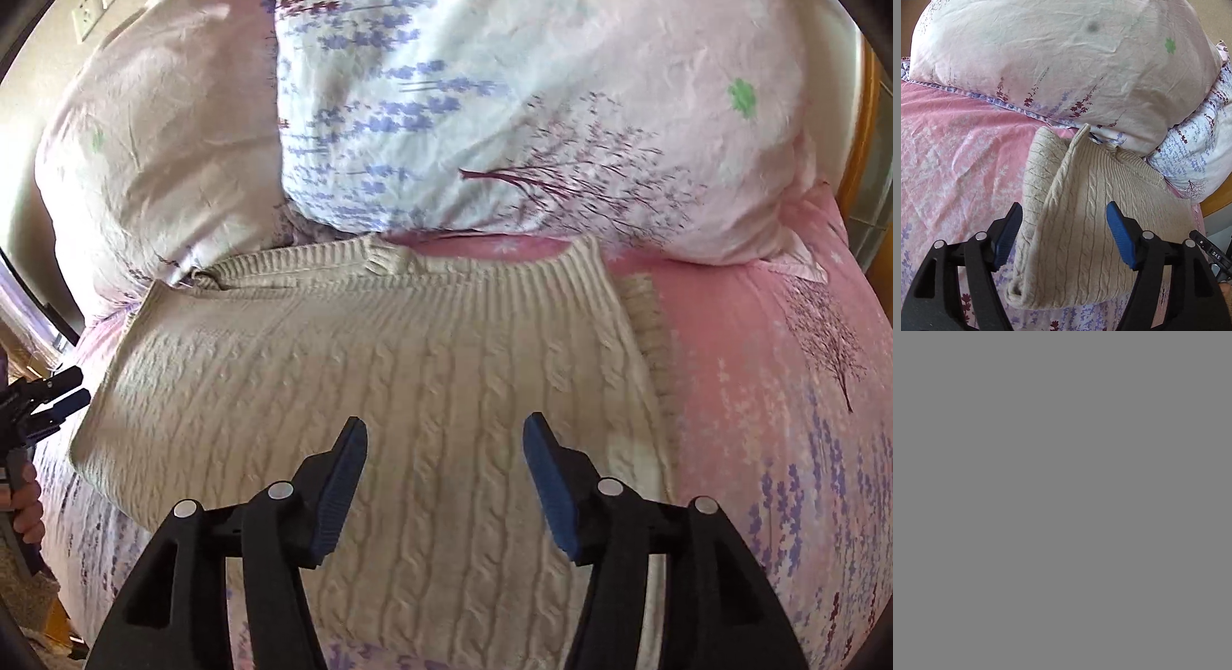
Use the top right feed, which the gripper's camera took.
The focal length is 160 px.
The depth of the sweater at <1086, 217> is 16.3 cm.
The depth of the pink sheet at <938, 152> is 13.0 cm.
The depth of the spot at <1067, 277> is 11.7 cm.
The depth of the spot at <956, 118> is 15.9 cm.
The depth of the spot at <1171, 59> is 13.5 cm.
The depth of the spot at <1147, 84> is 16.1 cm.
